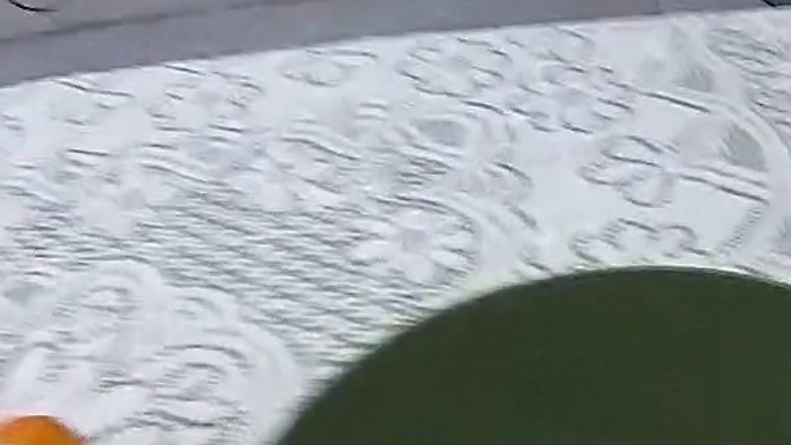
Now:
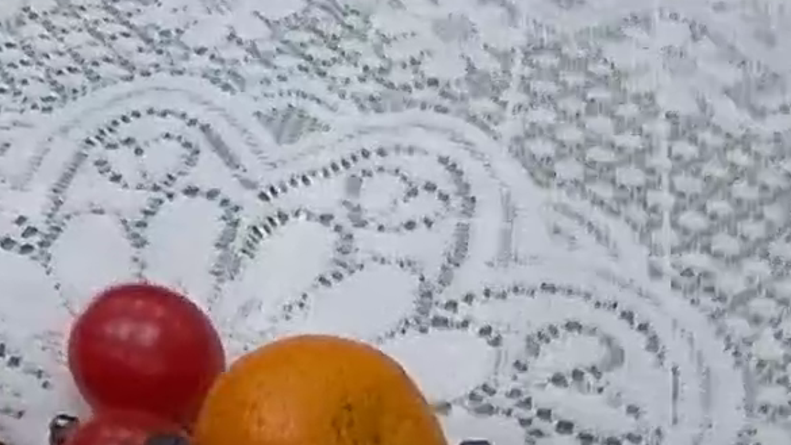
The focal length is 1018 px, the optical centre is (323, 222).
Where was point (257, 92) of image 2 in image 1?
[5, 279]
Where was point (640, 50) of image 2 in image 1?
[254, 174]
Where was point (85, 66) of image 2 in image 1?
out of view
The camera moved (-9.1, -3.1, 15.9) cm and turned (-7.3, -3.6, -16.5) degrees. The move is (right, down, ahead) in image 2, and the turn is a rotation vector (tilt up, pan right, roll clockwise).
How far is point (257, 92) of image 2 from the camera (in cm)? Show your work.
Match in image 1: (5, 279)
Lens distortion: too large to triangulate
Depth by eye ~ 29.4 cm
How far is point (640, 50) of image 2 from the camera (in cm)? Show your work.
Match in image 1: (254, 174)
Lens distortion: too large to triangulate
Depth by eye ~ 32.2 cm
